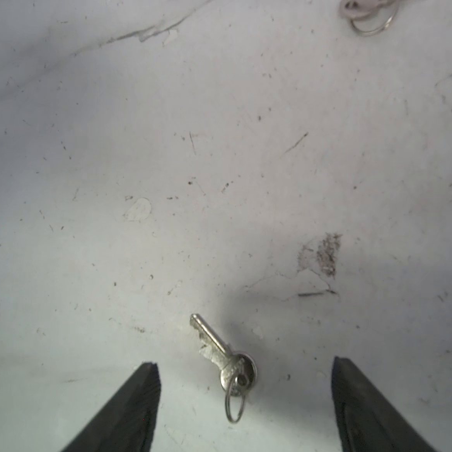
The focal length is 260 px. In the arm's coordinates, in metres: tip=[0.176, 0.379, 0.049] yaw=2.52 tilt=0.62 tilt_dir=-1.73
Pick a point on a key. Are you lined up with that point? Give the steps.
Key: pixel (222, 353)
Going straight down, the gripper lands at: (260, 343)
Gap right in the picture ≈ -0.019 m
Gap up in the picture ≈ -0.006 m
Picture right, in the arm's axes = (cos(yaw), sin(yaw)) = (cos(2.52), sin(2.52)) = (-0.813, 0.582)
Picture up, in the arm's axes = (-sin(yaw), cos(yaw)) = (-0.582, -0.813)
Move = gap right × picture right + gap up × picture up = -0.019 × (-0.813, 0.582) + (-0.006) × (-0.582, -0.813) = (0.019, -0.006) m
New position = tip + move = (0.176, 0.379) + (0.019, -0.006) = (0.195, 0.373) m
Length of the move = √(0.019² + (-0.006)²) = 0.01992 m
Lined up (within 0.02 m)? 0.01992 < 0.02, so yes
